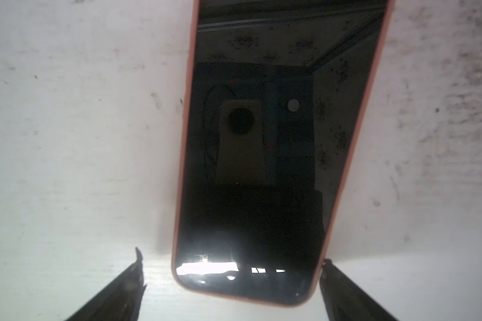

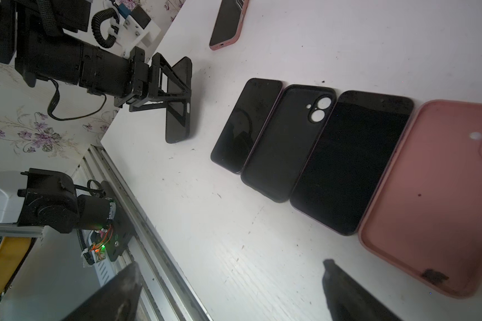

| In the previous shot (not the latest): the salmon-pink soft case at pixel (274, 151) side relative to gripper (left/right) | right |
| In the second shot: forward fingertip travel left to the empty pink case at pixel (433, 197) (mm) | 75 |
